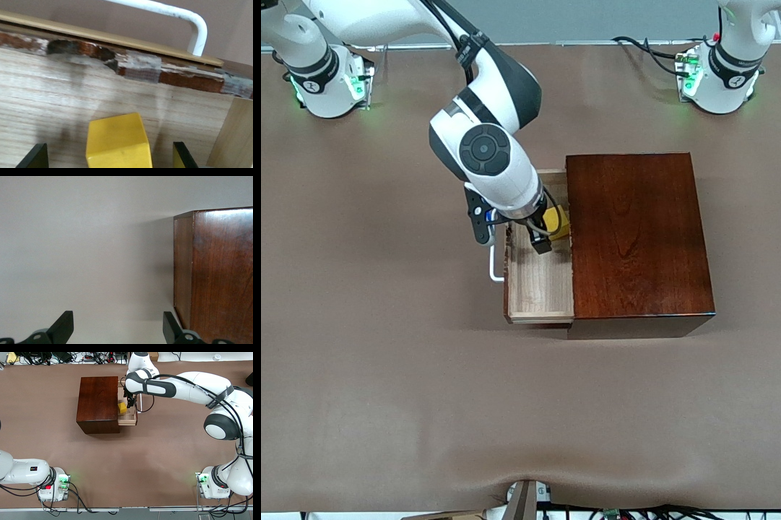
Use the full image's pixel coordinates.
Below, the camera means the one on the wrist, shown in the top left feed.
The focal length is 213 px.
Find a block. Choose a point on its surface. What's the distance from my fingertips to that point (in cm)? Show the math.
Where the fingertips would meet: at (110, 146), depth ~ 16.4 cm
Block: at (119, 161), depth ~ 16.1 cm
Forward = object depth - fingertip depth = 16.1 - 16.4 = -0.3 cm
Right of the fingertips ~ 0.7 cm
Down from the fingertips ~ 1.1 cm
Straight-line distance = sqrt(forward**2 + right**2 + down**2) = sqrt((-0.3)**2 + 0.7**2 + 1.1**2) = 1.3 cm
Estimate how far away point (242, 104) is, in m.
0.20
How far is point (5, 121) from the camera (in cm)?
19.4
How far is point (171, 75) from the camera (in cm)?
12.3
